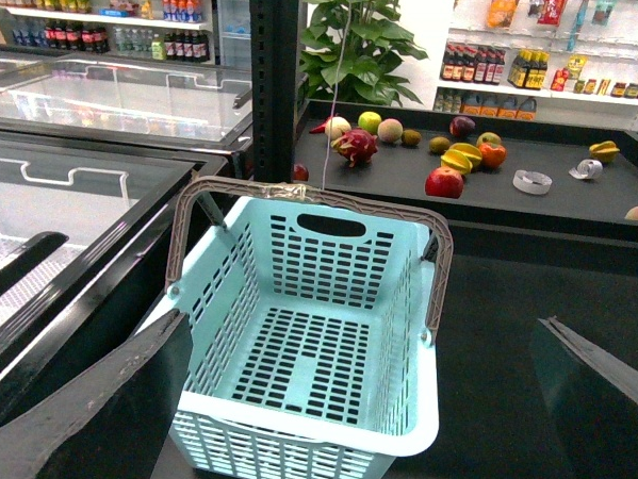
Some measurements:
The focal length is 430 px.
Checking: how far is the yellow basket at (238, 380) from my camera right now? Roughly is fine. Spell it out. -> not in view
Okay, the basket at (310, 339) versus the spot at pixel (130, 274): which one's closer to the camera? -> the spot at pixel (130, 274)
